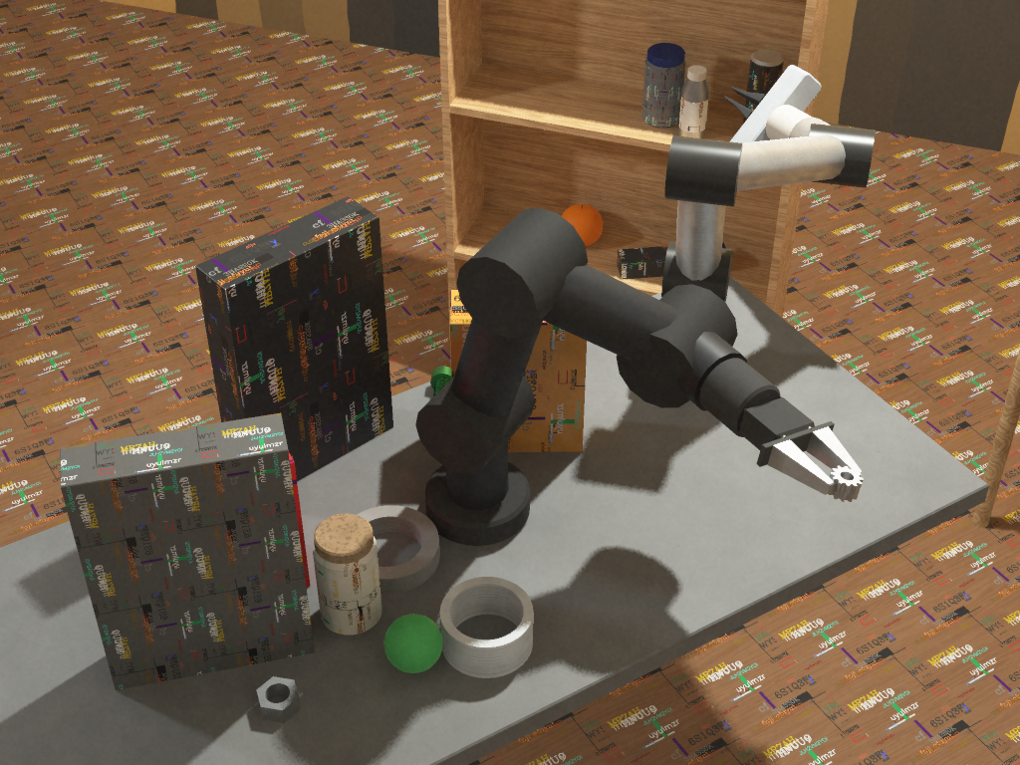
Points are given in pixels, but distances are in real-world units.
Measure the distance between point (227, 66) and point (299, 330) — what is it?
2501 millimetres

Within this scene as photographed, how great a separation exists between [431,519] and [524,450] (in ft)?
0.542

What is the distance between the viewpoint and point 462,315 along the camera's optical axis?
167.2 centimetres

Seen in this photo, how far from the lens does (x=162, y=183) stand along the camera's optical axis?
3.510 meters

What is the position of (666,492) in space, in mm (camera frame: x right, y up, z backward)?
(181, -127, -1734)

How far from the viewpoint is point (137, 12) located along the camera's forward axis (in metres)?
4.188

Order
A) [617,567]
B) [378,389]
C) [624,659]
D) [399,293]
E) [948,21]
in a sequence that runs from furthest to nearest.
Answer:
[948,21] → [399,293] → [378,389] → [617,567] → [624,659]

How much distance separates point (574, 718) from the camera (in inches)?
91.78

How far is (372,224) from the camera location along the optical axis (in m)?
1.622

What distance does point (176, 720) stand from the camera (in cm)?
148.7

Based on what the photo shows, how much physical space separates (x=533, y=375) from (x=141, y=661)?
1.744 feet

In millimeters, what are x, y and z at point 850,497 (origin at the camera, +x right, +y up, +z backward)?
(313, -106, -1382)

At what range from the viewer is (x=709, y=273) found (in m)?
1.786

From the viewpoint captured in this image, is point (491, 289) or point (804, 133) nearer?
point (491, 289)

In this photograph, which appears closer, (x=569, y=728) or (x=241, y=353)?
(x=241, y=353)

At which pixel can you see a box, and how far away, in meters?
(190, 549), 1.417 meters

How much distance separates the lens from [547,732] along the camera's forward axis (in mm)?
2311

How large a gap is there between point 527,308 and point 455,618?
360mm
